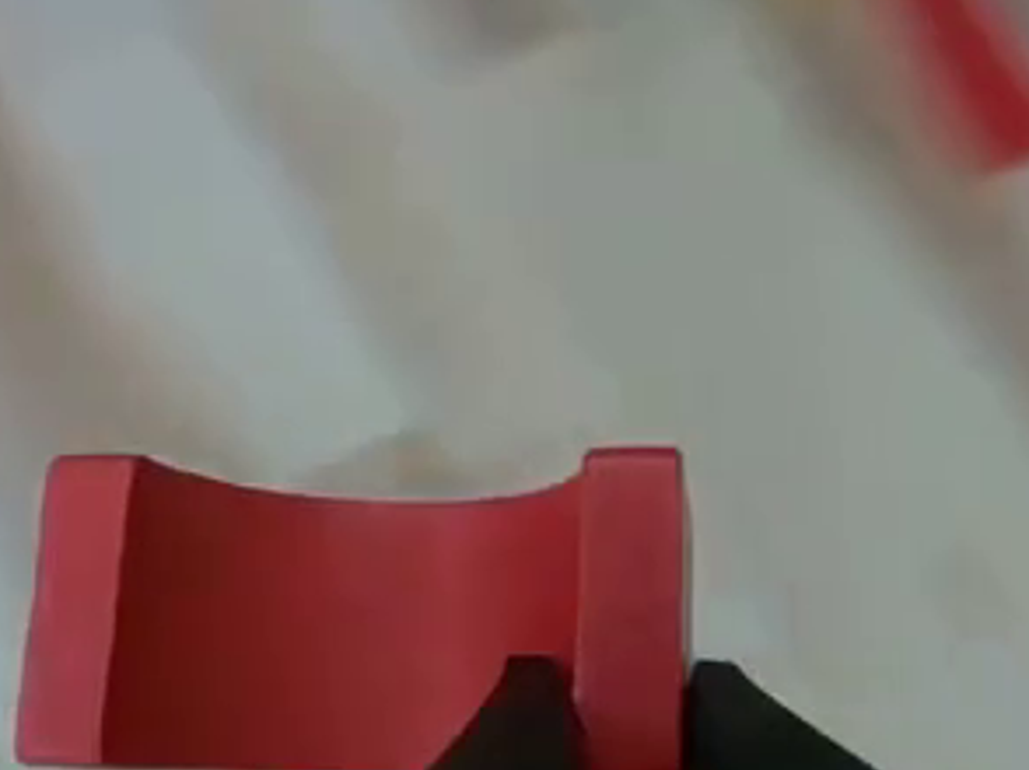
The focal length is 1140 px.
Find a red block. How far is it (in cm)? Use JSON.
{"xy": [278, 631], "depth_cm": 11.8}
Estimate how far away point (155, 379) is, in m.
0.215
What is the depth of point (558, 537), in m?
0.118
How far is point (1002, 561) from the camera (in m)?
0.248
